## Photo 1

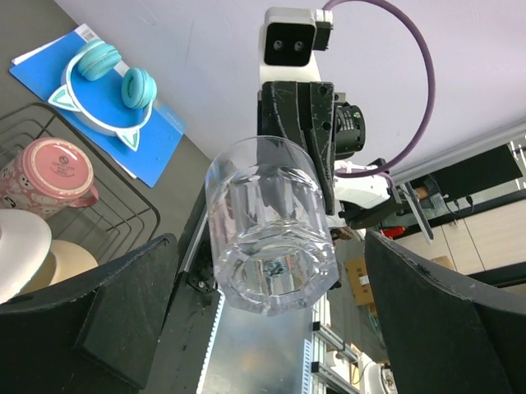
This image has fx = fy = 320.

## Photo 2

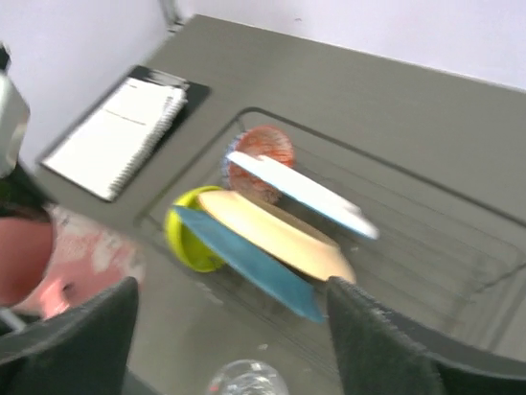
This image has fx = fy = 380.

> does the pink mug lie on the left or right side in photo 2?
Left
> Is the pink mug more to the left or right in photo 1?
Left
